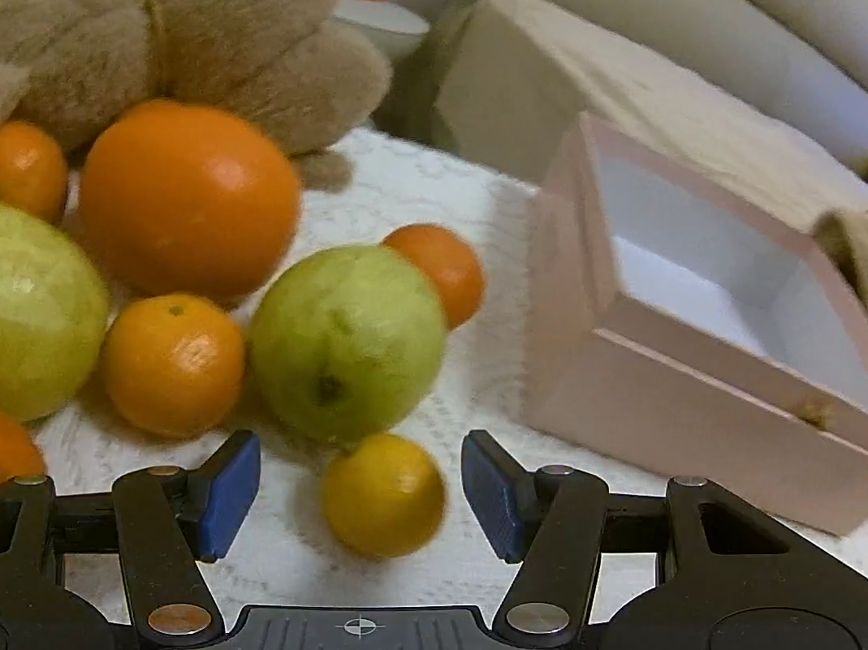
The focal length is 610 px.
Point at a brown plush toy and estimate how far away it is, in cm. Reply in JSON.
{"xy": [129, 29], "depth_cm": 21.4}
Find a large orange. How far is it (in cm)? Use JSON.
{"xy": [190, 200], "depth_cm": 18.3}
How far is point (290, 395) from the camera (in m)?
0.17
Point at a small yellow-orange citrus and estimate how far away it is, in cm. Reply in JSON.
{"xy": [382, 496], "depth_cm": 14.9}
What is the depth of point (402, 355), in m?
0.16
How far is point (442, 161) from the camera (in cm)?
37.0
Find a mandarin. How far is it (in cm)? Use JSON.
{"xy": [174, 366], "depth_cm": 15.5}
